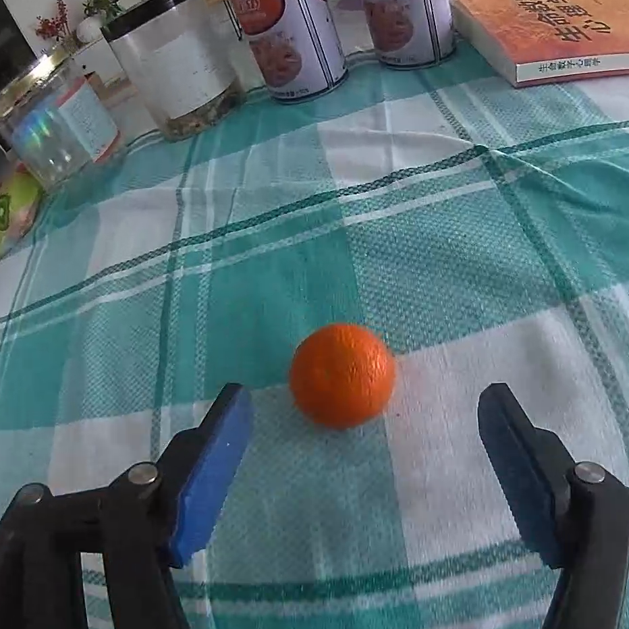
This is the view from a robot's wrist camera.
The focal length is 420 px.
### depth of the orange at pixel x=343, y=368
a. 0.13 metres b. 0.06 metres
a

### depth of the book at pixel x=538, y=33
a. 0.70 metres b. 0.23 metres c. 0.40 metres d. 0.13 metres
b

### From this photo, how wide is the orange at pixel x=343, y=368? No need to be exact.
0.03 metres

